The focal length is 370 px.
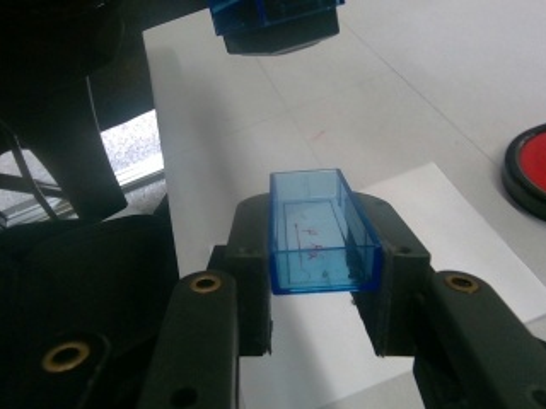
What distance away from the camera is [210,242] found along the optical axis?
0.755ft

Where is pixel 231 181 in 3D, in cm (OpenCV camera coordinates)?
(-2.9, -1.6, 26.0)

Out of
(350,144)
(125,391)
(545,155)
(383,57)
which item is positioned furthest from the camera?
(383,57)

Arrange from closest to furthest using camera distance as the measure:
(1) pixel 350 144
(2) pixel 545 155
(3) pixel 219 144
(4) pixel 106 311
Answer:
1. (2) pixel 545 155
2. (4) pixel 106 311
3. (1) pixel 350 144
4. (3) pixel 219 144

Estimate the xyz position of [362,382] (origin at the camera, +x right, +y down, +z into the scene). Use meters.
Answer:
(0.039, 0.078, 0.162)

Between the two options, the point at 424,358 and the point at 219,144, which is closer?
the point at 424,358

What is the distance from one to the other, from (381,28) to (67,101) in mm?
313

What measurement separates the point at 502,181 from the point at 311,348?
14.2 cm

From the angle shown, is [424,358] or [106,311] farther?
[106,311]

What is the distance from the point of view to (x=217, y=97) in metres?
0.328

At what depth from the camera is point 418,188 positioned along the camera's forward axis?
218 millimetres

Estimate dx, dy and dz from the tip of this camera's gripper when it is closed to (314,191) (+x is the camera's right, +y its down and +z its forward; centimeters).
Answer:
(0.3, -1.0, 0.6)

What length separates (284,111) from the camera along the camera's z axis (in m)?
0.295

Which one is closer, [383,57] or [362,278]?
[362,278]

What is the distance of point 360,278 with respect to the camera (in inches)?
3.11

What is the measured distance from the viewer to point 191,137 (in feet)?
0.992

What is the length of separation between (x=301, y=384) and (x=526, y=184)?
0.496 feet

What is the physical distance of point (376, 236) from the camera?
8.0cm

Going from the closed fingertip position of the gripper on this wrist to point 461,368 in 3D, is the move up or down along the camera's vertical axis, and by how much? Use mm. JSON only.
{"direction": "down", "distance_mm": 18}

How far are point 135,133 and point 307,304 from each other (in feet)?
4.633

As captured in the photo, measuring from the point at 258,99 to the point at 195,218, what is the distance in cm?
12.5

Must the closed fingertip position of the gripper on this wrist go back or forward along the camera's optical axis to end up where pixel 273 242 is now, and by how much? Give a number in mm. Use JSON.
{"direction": "back", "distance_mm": 27}

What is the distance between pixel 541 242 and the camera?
0.593ft

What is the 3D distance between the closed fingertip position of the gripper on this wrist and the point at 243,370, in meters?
0.101

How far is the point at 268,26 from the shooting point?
109 mm

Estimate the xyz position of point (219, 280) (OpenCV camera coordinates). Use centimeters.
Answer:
(-1.0, 1.5, 7.1)

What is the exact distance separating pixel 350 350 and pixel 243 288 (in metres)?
0.116
